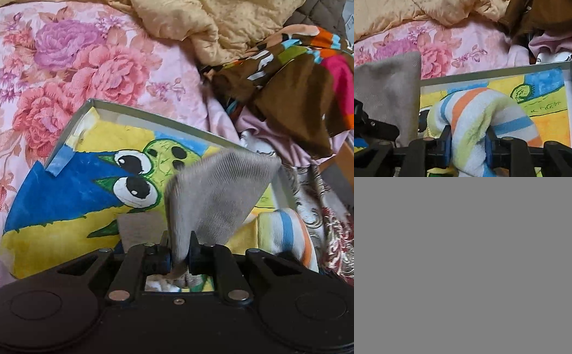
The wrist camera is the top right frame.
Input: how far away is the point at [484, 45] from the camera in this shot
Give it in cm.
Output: 51.1 centimetres
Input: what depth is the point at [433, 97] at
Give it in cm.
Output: 40.6 centimetres
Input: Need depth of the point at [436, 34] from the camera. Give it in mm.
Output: 553 millimetres
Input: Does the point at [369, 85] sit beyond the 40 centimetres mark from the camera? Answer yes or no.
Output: no
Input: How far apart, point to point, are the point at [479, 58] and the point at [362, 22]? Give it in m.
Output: 0.441 metres
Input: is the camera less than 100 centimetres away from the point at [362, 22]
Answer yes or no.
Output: yes
